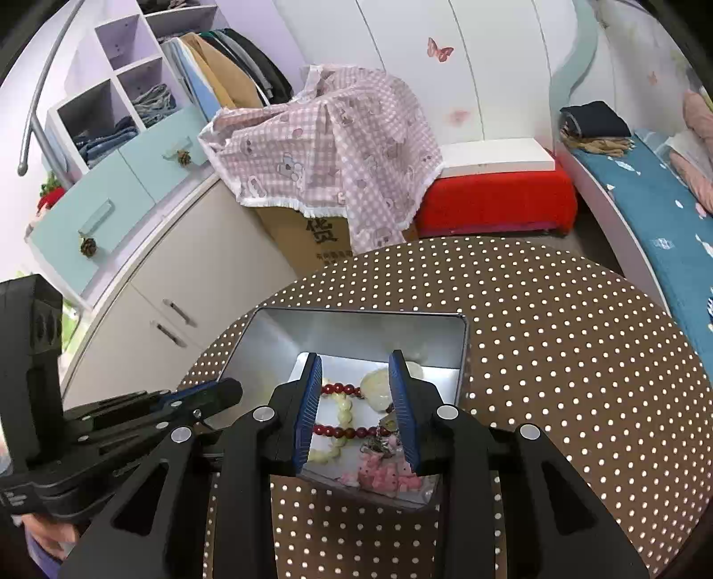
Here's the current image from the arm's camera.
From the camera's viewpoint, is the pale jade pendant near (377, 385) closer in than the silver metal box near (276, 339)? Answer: Yes
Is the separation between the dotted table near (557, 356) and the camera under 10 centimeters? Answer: No
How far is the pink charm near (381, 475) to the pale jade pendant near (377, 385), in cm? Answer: Approximately 6 centimeters
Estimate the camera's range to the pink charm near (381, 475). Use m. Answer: Approximately 0.14 meters
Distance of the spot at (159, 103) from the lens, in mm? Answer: Approximately 637 millimeters
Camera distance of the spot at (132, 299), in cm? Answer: Approximately 54 centimeters
